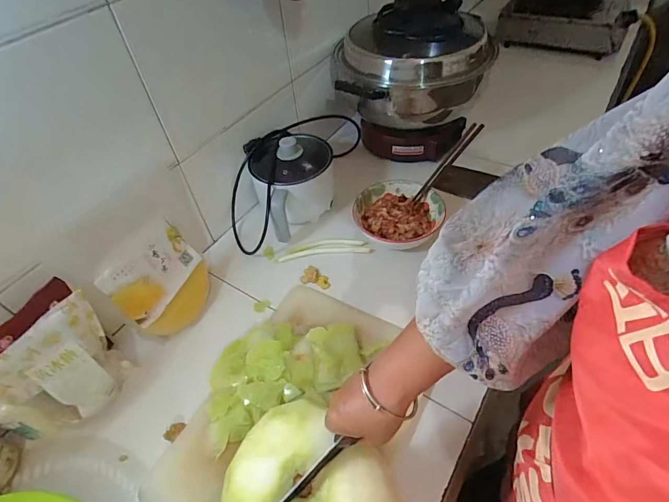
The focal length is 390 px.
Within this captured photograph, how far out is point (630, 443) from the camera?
0.730ft

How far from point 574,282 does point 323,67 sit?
0.757 meters

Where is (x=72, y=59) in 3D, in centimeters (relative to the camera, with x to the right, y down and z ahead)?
(-33.7, -24.6, 48.8)

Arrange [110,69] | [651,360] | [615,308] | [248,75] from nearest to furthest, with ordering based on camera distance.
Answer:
1. [651,360]
2. [615,308]
3. [110,69]
4. [248,75]

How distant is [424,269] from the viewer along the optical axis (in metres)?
0.368

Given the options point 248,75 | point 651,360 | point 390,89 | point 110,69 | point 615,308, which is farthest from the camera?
point 248,75

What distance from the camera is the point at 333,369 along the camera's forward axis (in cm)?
59.1

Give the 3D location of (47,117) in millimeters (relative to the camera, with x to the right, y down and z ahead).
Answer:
(-369, -172, 489)

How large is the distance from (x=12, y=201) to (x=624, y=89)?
151.5 centimetres

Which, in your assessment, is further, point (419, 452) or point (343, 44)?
point (343, 44)

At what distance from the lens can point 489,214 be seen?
36.7cm

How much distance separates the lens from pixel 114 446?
0.568 meters

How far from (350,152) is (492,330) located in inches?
28.63

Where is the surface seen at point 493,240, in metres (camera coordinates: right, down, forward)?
(0.145, -0.010, 0.358)

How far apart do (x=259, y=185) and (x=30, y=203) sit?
1.327 ft

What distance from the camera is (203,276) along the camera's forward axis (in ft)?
2.571

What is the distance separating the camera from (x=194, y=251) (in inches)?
27.17

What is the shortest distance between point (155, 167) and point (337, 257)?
36.0 cm

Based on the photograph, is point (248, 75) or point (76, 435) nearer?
point (76, 435)

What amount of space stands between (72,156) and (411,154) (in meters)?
0.675

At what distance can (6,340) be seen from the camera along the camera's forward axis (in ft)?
1.637

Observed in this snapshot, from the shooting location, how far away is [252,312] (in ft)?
2.340

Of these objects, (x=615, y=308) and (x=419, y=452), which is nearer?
(x=615, y=308)
